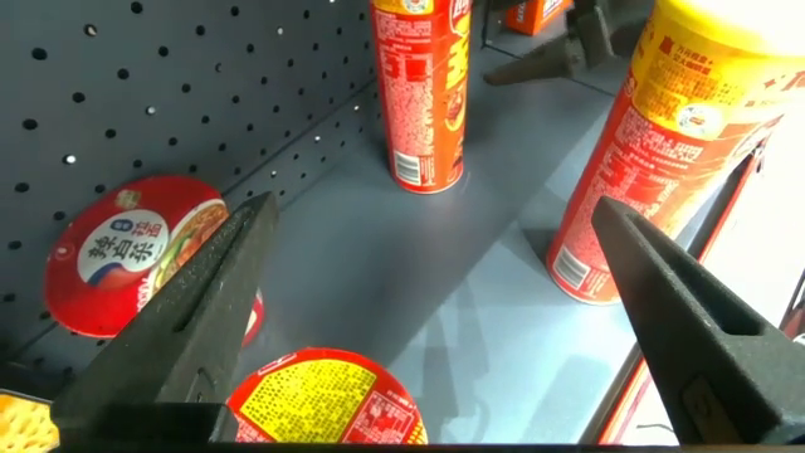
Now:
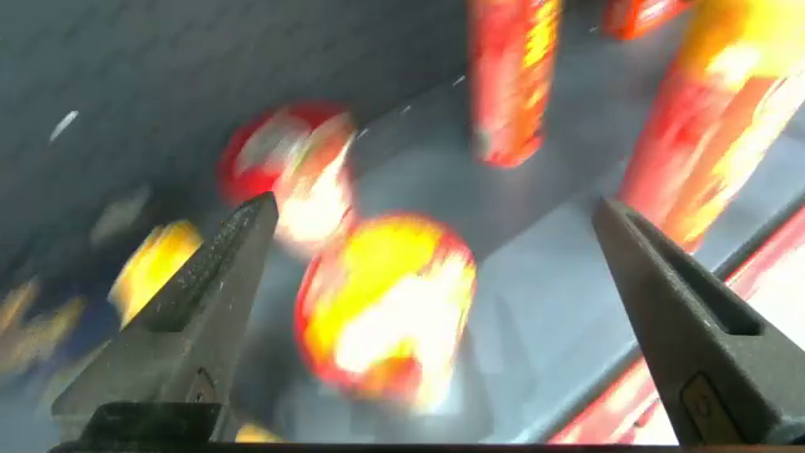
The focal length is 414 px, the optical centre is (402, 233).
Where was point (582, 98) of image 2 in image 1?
[504, 102]
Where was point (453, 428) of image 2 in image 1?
out of view
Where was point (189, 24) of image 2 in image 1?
out of view
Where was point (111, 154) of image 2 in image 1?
out of view
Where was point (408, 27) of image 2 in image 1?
[298, 43]
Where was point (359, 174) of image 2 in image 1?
hidden
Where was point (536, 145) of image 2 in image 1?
[466, 166]
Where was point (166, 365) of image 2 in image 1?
on the gripper
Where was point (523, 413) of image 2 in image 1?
out of view
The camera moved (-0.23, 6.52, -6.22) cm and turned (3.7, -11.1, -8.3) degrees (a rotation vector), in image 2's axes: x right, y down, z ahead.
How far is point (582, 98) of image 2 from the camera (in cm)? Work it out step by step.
Match in image 1: (504, 102)
Lens distortion: small
Corrected for the turn = (504, 102) rotated by (-3.7, 11.1, 8.3) degrees = (609, 145)
Disparity in y = 145 - 98 = 47 px
Pixels from centre = 145 - 233 = -88 px
Depth = (focal length * move down - pixels from centre * move ahead) / disparity = (414 * 6.52 - (-88) * (-6.22)) / 47 = (2699.28 - 547.36) / 47 = 2151.92 / 47 = 45.8 cm
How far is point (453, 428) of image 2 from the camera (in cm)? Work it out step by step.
Match in image 1: out of view, so can't triangulate
Estimated depth ~ 26.5 cm
